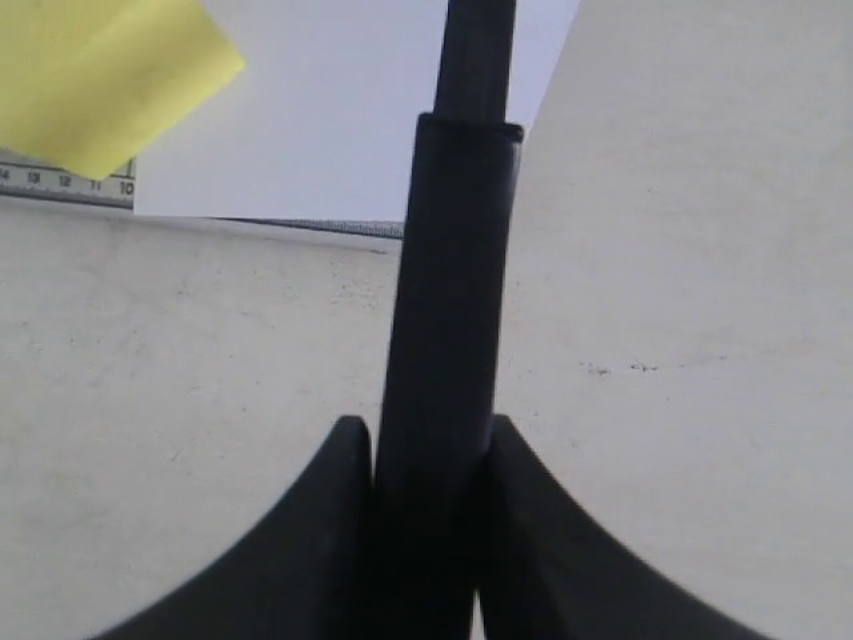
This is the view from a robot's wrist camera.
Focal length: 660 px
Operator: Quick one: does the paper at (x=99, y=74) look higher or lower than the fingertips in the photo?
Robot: higher
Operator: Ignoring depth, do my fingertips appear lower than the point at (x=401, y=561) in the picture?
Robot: no
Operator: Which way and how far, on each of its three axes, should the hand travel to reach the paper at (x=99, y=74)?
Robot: 82 mm left, 65 mm up, 80 mm forward
